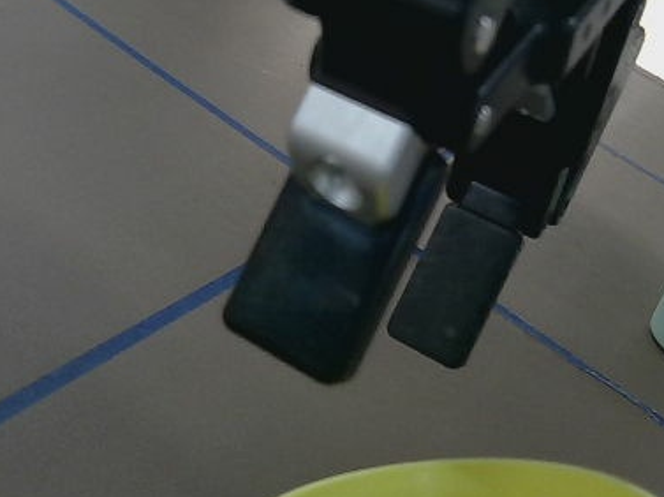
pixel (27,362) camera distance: 39.9 centimeters
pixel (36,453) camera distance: 36.2 centimeters
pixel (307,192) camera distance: 14.6 centimeters
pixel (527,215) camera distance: 23.8 centimeters
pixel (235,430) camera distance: 40.8 centimeters
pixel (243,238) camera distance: 53.3 centimeters
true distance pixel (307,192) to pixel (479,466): 6.2 centimeters
